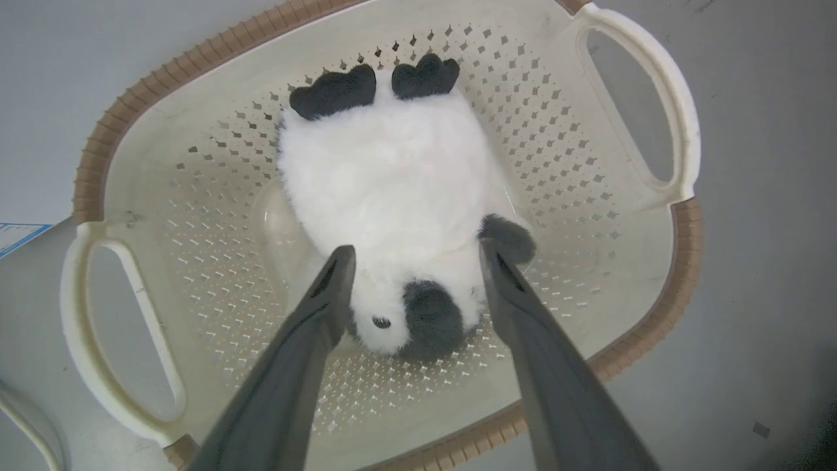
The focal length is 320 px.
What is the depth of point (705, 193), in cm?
32.2
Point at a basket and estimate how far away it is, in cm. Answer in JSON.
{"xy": [686, 248], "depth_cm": 16.5}
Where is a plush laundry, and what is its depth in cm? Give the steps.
Position in the image: (385, 170)
Opposite edges: (346, 71), (463, 339)
Apparent span = √((463 − 346)² + (339 − 71)²) = 292 px
Physical span ≈ 19.1 cm
Distance from the camera = focal length × physical span ÷ apparent span = 320 × 19.1 ÷ 292 = 20.9 cm
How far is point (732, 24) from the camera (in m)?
0.337
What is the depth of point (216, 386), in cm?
17.3
